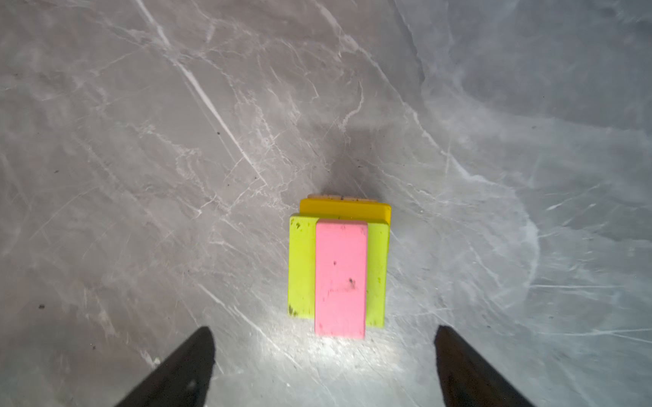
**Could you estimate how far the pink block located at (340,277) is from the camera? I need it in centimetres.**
about 13.9 cm

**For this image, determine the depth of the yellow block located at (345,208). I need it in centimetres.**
about 16.8 cm

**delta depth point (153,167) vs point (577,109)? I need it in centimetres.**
about 4.1 cm

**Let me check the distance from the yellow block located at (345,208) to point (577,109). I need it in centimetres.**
about 20.5 cm

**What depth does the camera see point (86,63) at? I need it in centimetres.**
about 24.0 cm

